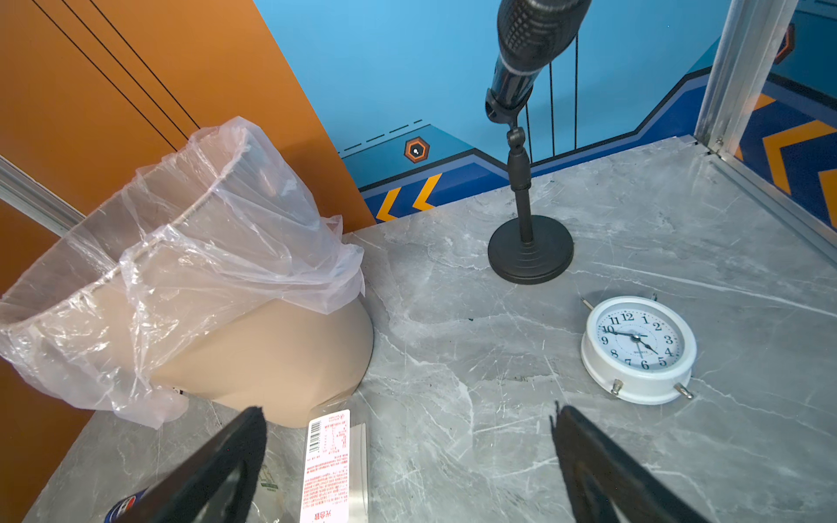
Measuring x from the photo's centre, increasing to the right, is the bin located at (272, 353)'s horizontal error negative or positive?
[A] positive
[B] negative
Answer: B
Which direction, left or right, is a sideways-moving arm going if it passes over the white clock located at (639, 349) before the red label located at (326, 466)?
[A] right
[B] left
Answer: B
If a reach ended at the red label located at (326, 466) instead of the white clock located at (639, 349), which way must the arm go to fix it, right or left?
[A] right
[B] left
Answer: A
